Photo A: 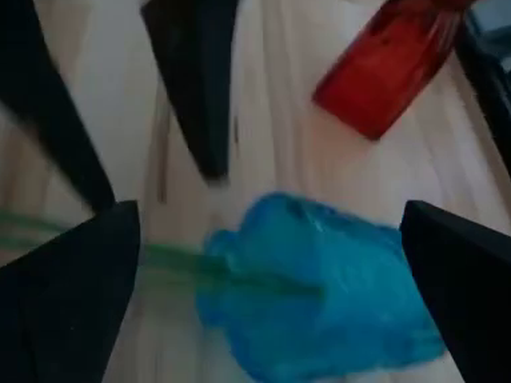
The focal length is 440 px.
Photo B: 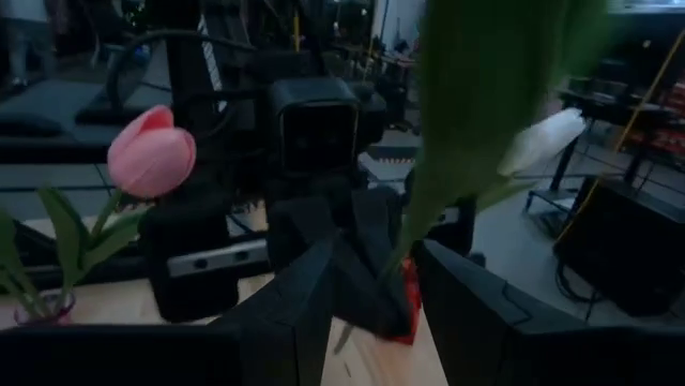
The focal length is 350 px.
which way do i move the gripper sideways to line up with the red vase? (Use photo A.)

right

